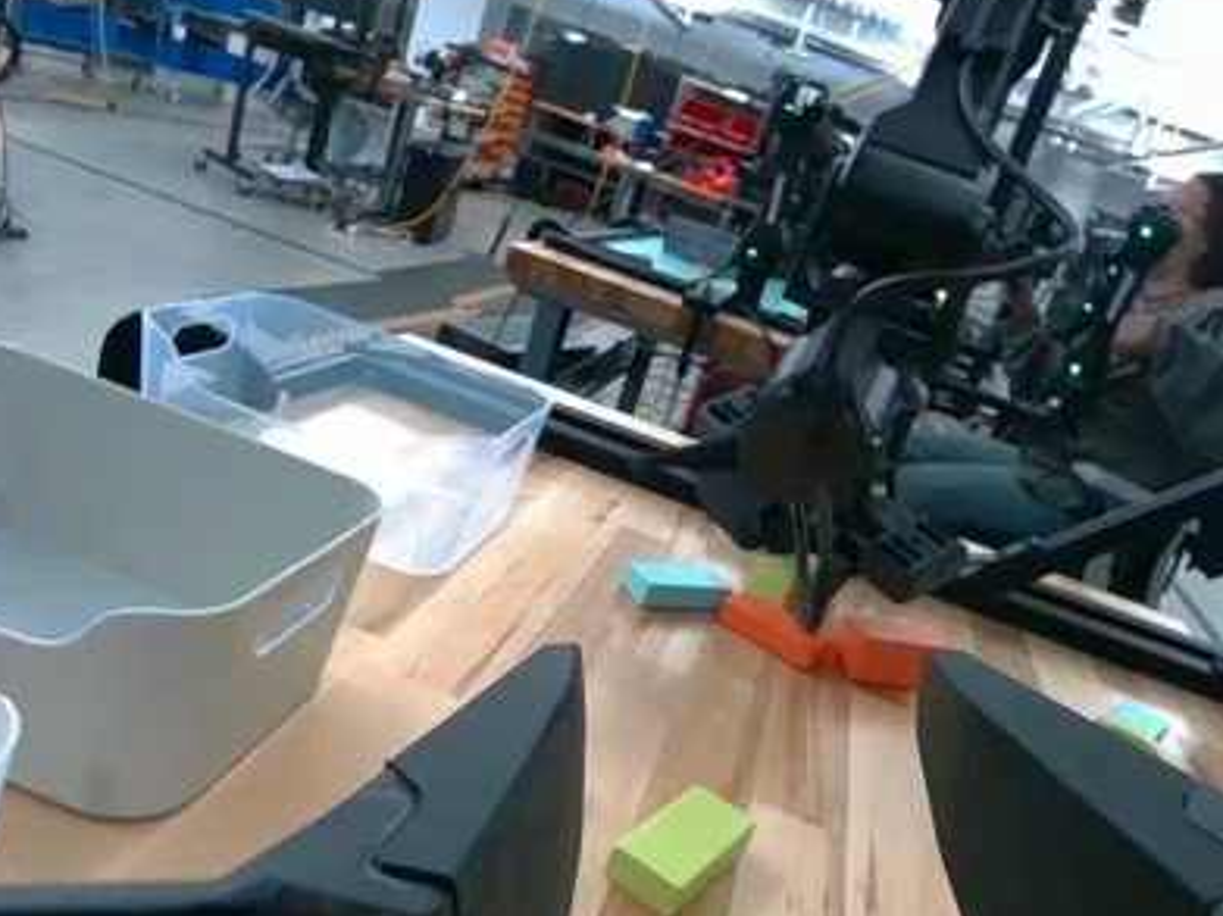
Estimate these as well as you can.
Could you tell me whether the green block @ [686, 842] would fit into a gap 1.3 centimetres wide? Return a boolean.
False
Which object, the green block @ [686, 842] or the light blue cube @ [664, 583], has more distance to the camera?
The light blue cube.
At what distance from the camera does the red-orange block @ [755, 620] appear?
22.7 inches.
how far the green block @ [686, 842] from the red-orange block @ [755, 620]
9.0 inches.
